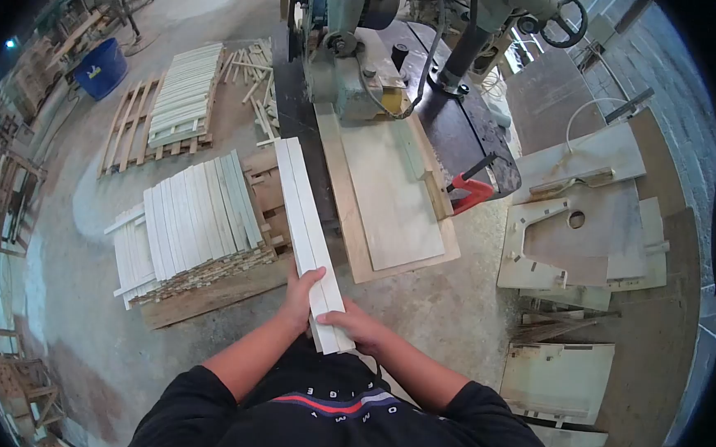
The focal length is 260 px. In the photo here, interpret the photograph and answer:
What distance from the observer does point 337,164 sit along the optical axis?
58.5cm

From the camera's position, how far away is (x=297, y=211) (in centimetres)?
44.8

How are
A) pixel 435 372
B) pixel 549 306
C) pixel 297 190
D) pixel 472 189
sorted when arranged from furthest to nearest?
1. pixel 549 306
2. pixel 472 189
3. pixel 297 190
4. pixel 435 372

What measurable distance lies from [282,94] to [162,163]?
3.853 ft

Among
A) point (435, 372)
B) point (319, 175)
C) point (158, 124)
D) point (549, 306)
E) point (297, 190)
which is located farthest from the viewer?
point (549, 306)

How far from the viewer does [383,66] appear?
528 millimetres

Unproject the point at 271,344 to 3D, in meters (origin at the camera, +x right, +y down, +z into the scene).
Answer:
(-0.126, 0.178, 0.328)

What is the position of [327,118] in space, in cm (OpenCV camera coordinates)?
(-7.6, -27.3, 61.6)

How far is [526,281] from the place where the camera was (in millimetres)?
1217

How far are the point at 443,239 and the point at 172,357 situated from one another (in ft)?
4.693

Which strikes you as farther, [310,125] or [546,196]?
[546,196]

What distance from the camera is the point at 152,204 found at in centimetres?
81.4

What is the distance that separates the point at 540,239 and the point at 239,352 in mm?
1645

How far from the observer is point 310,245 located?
1.381 feet

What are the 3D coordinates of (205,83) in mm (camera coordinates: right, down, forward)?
(-935, -906, 1207)

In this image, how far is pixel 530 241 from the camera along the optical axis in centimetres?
134.3

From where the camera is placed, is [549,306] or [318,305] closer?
[318,305]

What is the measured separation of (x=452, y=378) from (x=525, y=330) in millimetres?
1425

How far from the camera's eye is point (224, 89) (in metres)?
1.449

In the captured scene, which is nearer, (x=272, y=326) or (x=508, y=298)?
(x=272, y=326)

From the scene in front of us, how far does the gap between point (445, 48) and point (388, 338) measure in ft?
3.499

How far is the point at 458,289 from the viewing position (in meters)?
1.380

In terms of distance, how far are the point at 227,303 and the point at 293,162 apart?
0.879 meters
